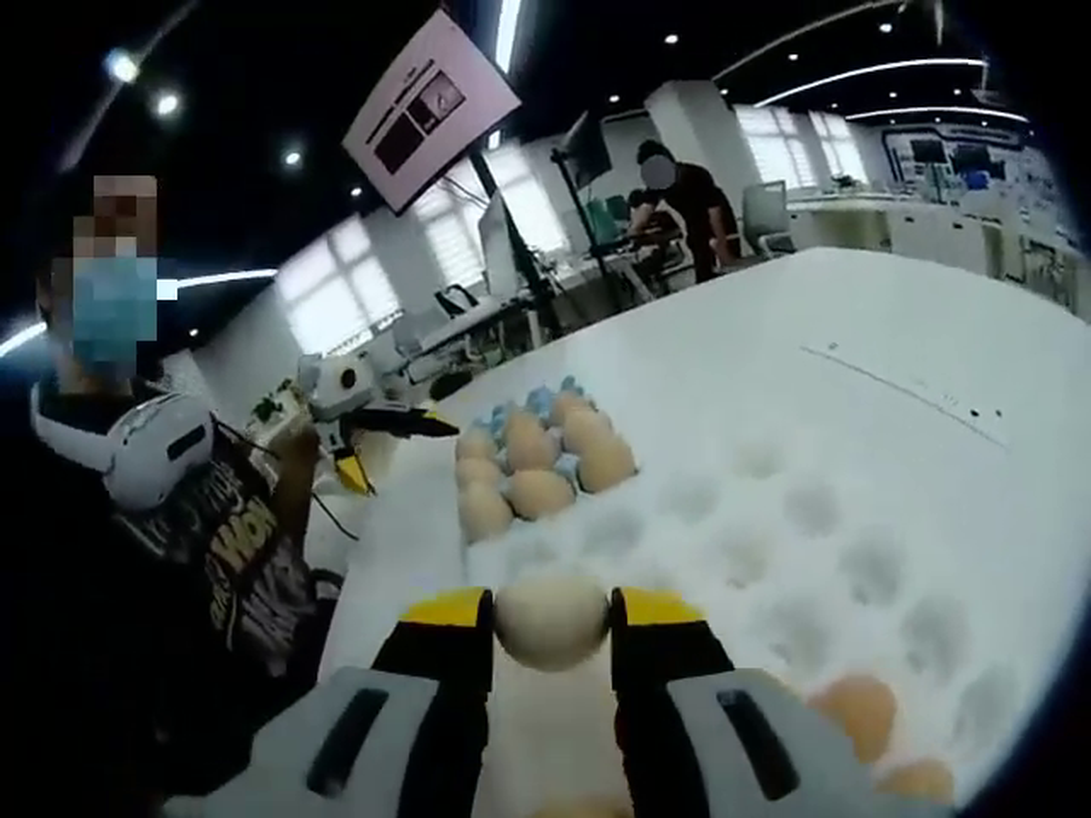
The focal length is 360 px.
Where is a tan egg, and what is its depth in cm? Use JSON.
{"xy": [607, 464], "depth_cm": 25.3}
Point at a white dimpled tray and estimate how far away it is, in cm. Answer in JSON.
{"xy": [820, 580], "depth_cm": 12.8}
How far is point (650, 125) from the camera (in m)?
3.394
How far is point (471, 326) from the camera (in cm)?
77.5
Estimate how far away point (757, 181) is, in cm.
316.2
